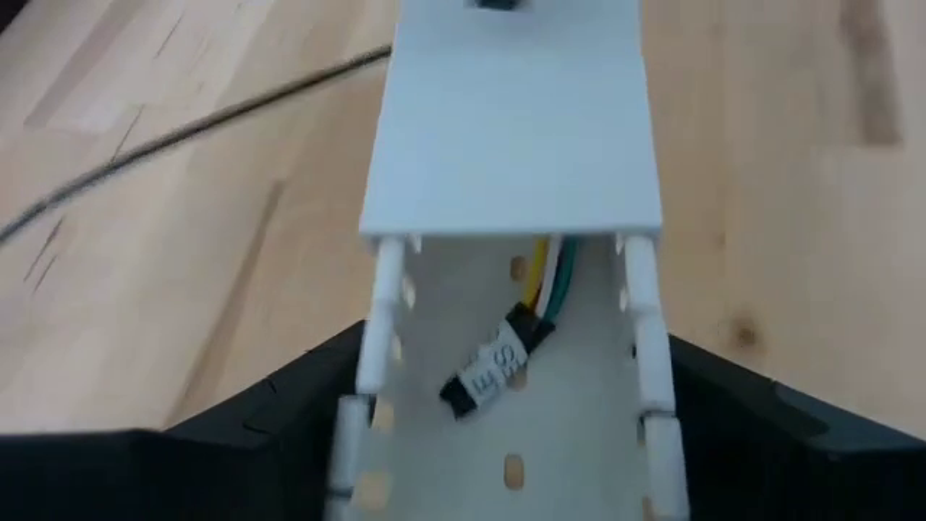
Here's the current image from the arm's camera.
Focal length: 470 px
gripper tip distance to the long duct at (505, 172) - 41 millimetres
